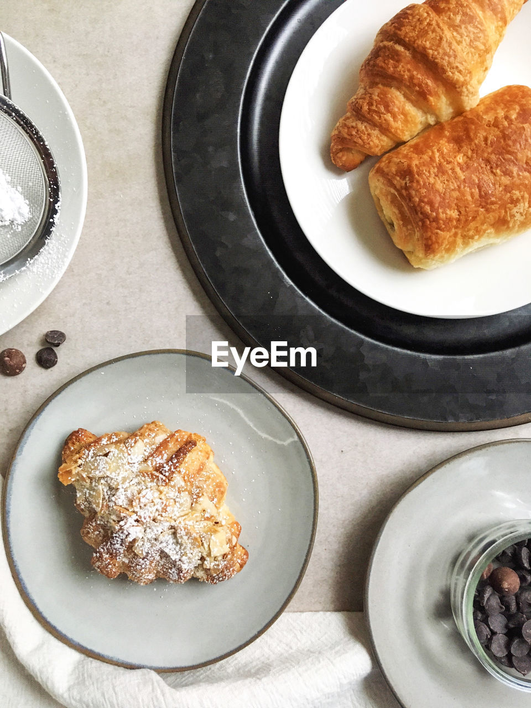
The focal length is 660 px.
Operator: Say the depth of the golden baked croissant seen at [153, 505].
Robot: approx. 14.8 in
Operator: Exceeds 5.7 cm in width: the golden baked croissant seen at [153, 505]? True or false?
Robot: true
